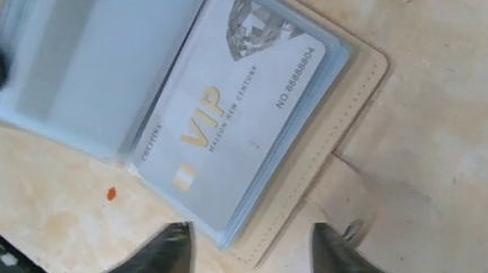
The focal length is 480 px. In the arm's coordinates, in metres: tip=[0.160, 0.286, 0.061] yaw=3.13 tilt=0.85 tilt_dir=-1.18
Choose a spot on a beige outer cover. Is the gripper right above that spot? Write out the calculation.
Beige outer cover: pixel (338, 192)
Where the gripper would land: (300, 204)
Gap right in the picture ≈ 0.015 m
Gap up in the picture ≈ 0.006 m
Picture right, in the arm's axes = (cos(yaw), sin(yaw)) = (cos(3.13), sin(3.13)) = (-1.000, 0.012)
Picture up, in the arm's axes = (-sin(yaw), cos(yaw)) = (-0.012, -1.000)
Move = gap right × picture right + gap up × picture up = 0.015 × (-1.000, 0.012) + 0.006 × (-0.012, -1.000) = (-0.015, -0.006) m
Goal = tip + move = (0.160, 0.286) + (-0.015, -0.006) = (0.145, 0.280) m
Distance to move = √((-0.015)² + (-0.006)²) = 0.016 m
Lined up (within 0.02 m)? 0.016 < 0.02, so yes
